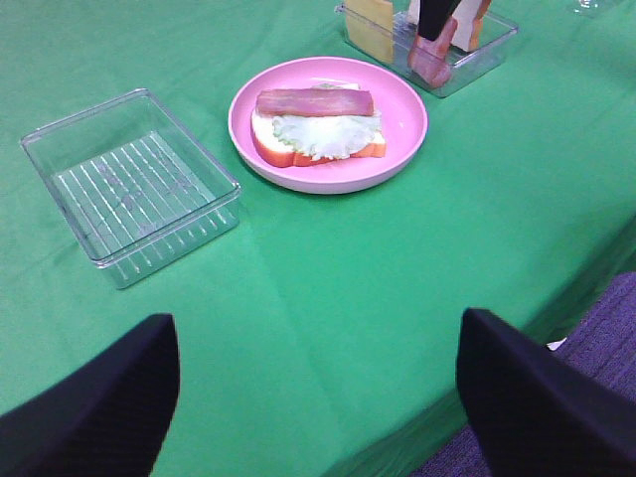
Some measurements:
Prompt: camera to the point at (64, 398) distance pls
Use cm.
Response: 8.0 centimetres

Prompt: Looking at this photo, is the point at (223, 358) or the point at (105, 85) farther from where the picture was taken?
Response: the point at (105, 85)

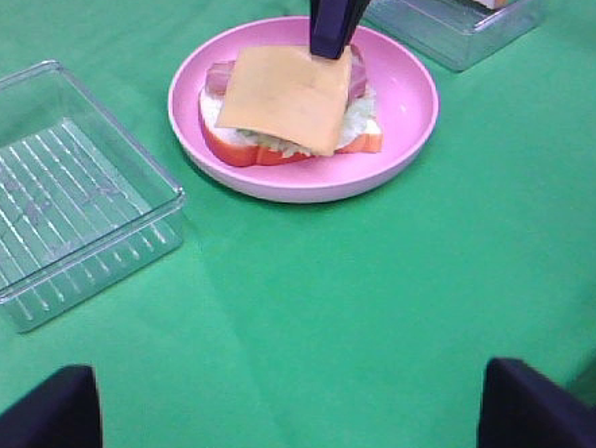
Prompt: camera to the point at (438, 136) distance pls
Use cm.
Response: 53.9 centimetres

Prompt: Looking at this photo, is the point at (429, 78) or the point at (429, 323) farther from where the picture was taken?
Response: the point at (429, 78)

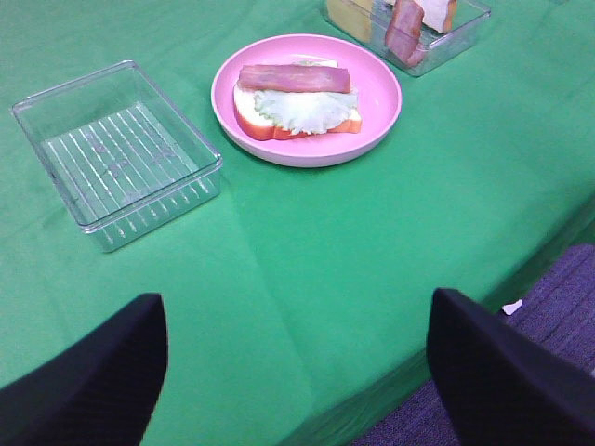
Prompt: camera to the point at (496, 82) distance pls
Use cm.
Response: 57.8 centimetres

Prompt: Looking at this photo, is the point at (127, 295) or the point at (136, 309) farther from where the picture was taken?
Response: the point at (127, 295)

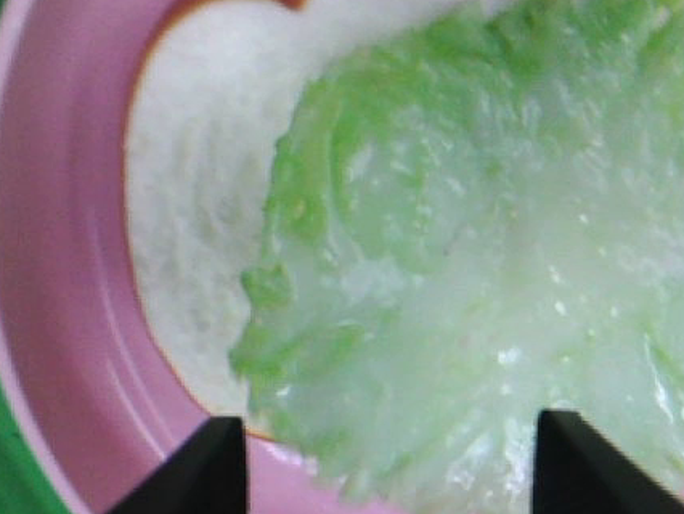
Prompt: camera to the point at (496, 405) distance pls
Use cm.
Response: 16.4 centimetres

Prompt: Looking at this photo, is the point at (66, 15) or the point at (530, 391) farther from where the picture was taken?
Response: the point at (530, 391)

